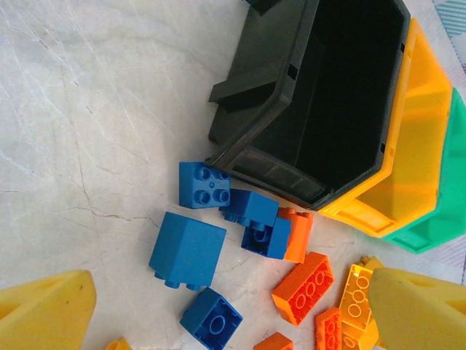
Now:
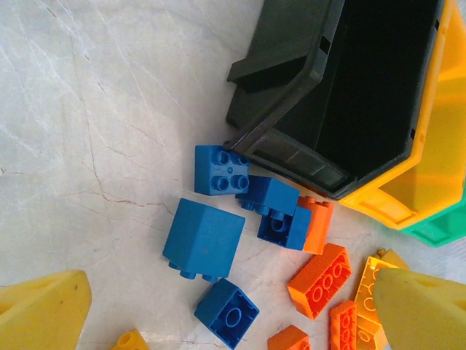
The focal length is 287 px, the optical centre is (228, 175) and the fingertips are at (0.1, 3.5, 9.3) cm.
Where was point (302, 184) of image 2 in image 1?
[282, 197]
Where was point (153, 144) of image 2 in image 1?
[139, 162]
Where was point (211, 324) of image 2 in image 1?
[195, 332]
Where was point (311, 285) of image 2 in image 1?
[294, 293]
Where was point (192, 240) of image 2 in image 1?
[175, 251]
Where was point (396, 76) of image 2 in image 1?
[367, 95]
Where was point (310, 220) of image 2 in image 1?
[290, 230]
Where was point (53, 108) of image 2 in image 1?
[44, 131]
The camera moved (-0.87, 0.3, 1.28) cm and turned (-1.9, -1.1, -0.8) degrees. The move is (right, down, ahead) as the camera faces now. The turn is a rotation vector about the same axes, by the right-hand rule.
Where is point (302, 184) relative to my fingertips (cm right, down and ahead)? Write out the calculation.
In image 1: (282, 197)
Lens distortion: small
Corrected for the turn = (282, 197) rotated by (1.9, 1.1, 0.8) degrees = (287, 188)
Shift in x = 287 - 302 = -15 px
Pixels from centre = 287 - 228 = 59 px
Depth = (focal length * move right - pixels from centre * move ahead) / shift = (287 * (-0.87) - 59 * 1.28) / (-15) = (-249.69 - 75.52) / (-15) = -325.21 / (-15) = 21.7 cm
Right of the camera = (x - centre x) * depth / focal length = (302 - 228) * 21.7 / 287 = 5.6 cm
Down from the camera = (y - centre y) * depth / focal length = (184 - 175) * 21.7 / 287 = 0.7 cm
Offset = (right, down, depth) - fingertips = (5.6, 0.7, 21.7) - (0.1, 3.5, 9.3) = (5.5, -2.8, 12.4) cm
Is that point where the fingertips would close? no
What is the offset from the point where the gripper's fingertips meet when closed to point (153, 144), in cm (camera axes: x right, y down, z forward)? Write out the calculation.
In image 1: (139, 162)
Lens distortion: small
Corrected for the turn = (139, 162) rotated by (1.9, 1.1, 0.8) degrees = (145, 151)
Shift in x = 145 - 153 = -8 px, too small to triangulate
Depth by eye ~ 17.3 cm
Right of the camera = (x - centre x) * depth / focal length = (153 - 228) * 17.3 / 287 = -4.5 cm
Down from the camera = (y - centre y) * depth / focal length = (144 - 175) * 17.3 / 287 = -1.9 cm
Offset = (right, down, depth) - fingertips = (-4.5, -1.9, 17.3) - (0.1, 3.5, 9.3) = (-4.6, -5.4, 8.0) cm
Is that point where the fingertips would close? no
